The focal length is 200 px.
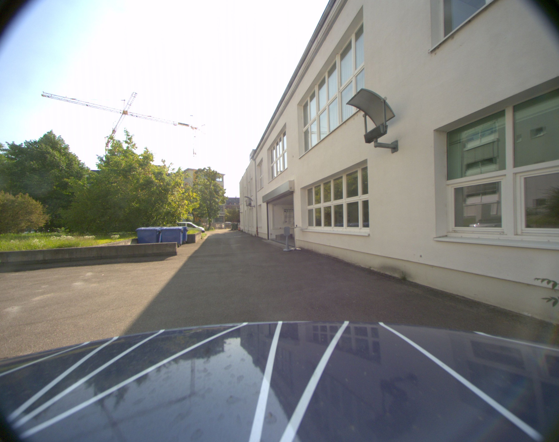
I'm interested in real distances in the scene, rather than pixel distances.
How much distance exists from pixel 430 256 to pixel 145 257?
9.70 meters

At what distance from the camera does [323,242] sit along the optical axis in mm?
7909

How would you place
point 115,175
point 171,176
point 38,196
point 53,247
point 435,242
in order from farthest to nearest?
point 38,196
point 171,176
point 115,175
point 53,247
point 435,242

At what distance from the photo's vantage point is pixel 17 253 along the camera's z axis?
24.2 feet

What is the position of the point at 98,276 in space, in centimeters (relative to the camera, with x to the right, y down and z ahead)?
(-602, 175, 649)

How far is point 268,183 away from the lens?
16243 mm

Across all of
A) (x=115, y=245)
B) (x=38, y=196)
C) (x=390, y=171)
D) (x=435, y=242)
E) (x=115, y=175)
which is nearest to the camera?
(x=435, y=242)

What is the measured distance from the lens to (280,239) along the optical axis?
1703 centimetres

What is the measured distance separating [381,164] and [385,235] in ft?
5.84

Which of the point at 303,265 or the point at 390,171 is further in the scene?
the point at 303,265

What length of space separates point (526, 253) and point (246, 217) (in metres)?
28.1

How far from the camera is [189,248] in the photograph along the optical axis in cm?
1306

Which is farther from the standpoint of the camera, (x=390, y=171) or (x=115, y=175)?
(x=115, y=175)

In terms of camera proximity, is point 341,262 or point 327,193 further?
point 327,193

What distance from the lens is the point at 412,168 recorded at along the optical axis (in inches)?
164

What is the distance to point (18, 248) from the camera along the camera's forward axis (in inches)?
299

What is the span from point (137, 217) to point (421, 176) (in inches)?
709

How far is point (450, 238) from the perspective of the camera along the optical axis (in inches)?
151

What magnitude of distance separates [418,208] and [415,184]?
0.50 metres

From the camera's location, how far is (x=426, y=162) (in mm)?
3893

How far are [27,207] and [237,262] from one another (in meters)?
17.2

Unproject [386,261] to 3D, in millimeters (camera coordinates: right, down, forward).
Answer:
(2638, 960, 4877)

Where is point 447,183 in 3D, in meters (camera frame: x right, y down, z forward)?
(3.24, -0.77, 3.81)
